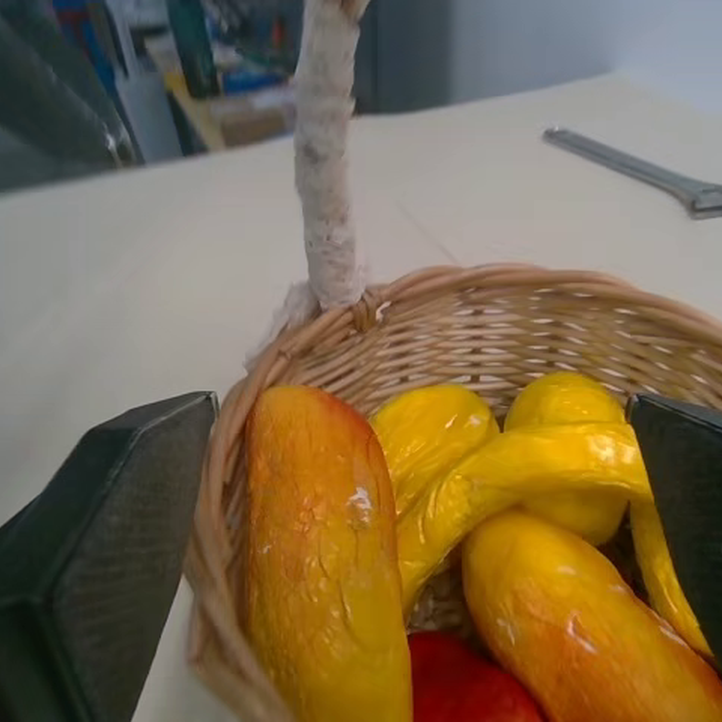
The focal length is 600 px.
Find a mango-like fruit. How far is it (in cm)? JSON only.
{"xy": [324, 617], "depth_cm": 14.0}
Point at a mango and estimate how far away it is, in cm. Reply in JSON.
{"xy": [427, 427], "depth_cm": 21.4}
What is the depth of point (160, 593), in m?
0.077
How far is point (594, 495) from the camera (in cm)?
18.9
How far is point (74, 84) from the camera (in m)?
0.100
